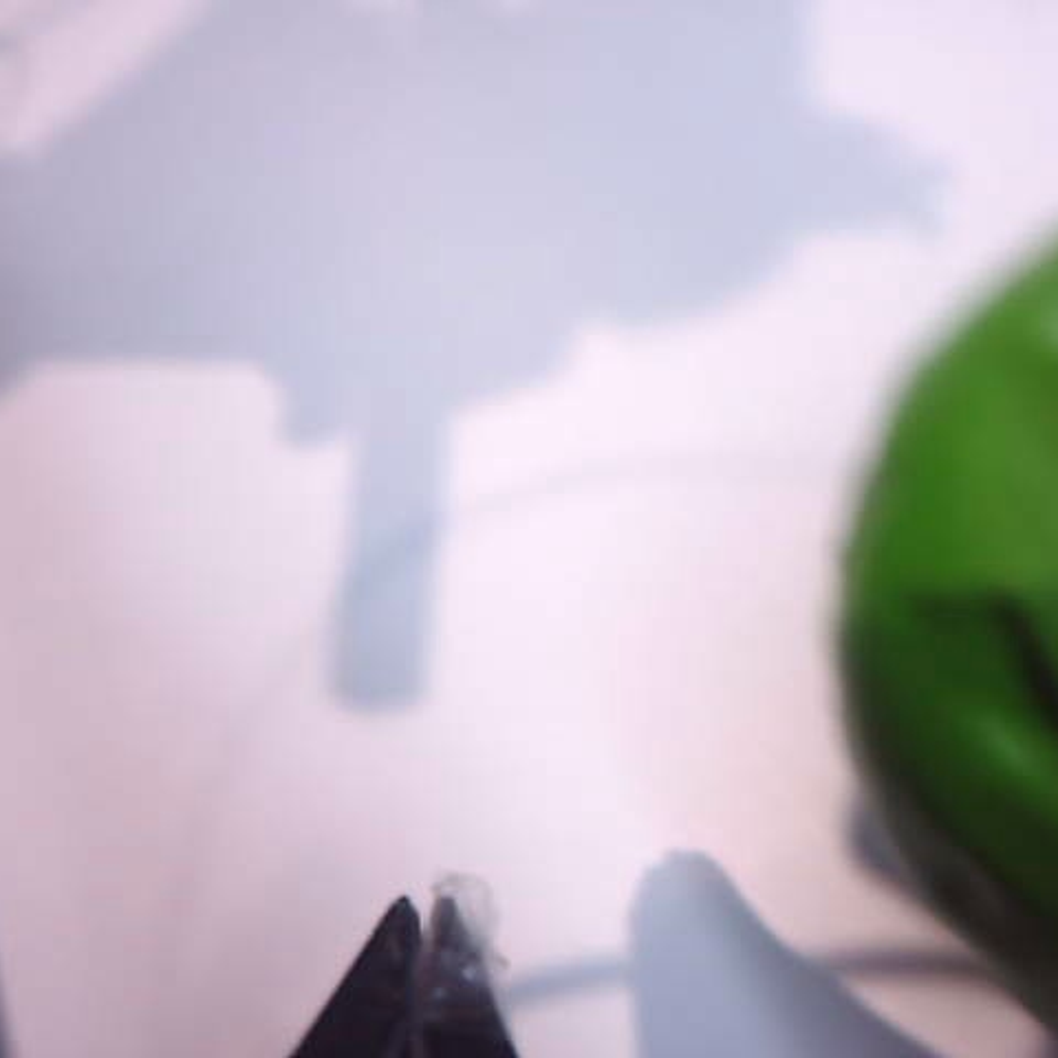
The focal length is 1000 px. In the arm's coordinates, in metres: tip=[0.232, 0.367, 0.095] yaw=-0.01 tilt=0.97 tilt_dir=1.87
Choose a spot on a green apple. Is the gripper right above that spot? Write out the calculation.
Green apple: pixel (1050, 750)
Spot straight below the gripper: (630, 911)
Gap right in the image ≈ 0.054 m
Gap up in the image ≈ 0.013 m
Image right, in the arm's axes = (cos(yaw), sin(yaw)) = (cos(-0.01), sin(-0.01)) = (1.000, -0.010)
Image up, in the arm's axes = (-sin(yaw), cos(yaw)) = (0.010, 1.000)
Move = gap right * image right + gap up * image up = 0.054 * (1.000, -0.010) + 0.013 * (0.010, 1.000) = (0.054, 0.012) m
Target = tip + move = (0.232, 0.367) + (0.054, 0.012) = (0.286, 0.379) m
Length of the move = sqrt(0.054^2 + 0.012^2) = 0.055 m
Lined up (within 0.02 m)? 0.055 >= 0.02, so no
